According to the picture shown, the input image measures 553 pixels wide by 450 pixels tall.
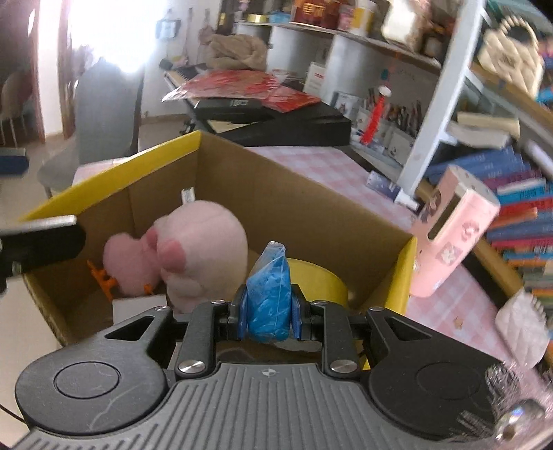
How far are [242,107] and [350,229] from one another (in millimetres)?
441

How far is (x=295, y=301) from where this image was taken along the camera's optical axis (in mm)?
113

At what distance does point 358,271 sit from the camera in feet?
0.746

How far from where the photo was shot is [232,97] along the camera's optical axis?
60.3 centimetres

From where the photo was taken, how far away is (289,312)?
0.119 meters

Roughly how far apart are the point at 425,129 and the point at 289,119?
0.305 m

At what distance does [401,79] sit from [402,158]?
311mm

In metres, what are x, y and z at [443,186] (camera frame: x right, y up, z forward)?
(0.195, 0.048, 0.235)

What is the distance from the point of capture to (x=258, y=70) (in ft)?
2.920

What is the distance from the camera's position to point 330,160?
53.6 cm

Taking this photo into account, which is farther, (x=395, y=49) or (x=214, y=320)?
(x=395, y=49)

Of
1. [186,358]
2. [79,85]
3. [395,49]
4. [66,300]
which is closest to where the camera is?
[186,358]

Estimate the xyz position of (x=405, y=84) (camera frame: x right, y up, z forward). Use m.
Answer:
(0.439, 0.464, 0.643)

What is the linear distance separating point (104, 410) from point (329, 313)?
0.077 meters

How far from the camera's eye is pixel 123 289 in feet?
0.635

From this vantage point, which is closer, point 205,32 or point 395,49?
point 395,49

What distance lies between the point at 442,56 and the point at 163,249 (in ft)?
2.060

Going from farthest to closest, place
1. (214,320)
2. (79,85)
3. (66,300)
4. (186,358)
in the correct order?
(79,85) → (66,300) → (214,320) → (186,358)

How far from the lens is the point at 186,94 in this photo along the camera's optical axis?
0.675 m

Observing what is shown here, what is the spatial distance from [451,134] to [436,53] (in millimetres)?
205

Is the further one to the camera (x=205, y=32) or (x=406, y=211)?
(x=205, y=32)

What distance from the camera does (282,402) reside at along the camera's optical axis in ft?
0.147

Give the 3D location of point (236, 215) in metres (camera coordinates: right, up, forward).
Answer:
(-0.033, 0.016, 0.276)
